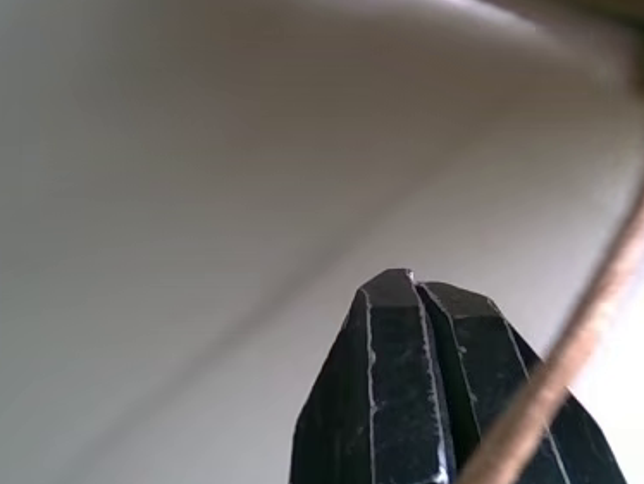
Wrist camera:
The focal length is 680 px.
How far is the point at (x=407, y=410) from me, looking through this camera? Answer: 6.4 cm from the camera.
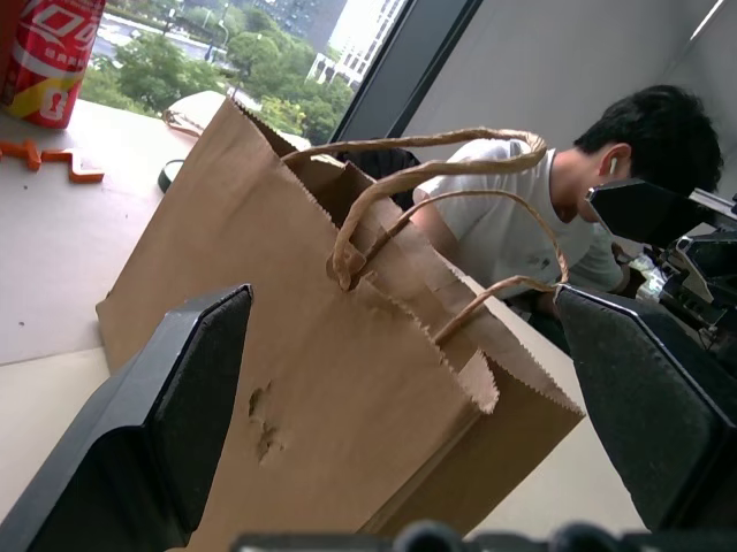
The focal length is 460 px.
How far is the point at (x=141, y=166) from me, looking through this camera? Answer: 48.3 cm from the camera.
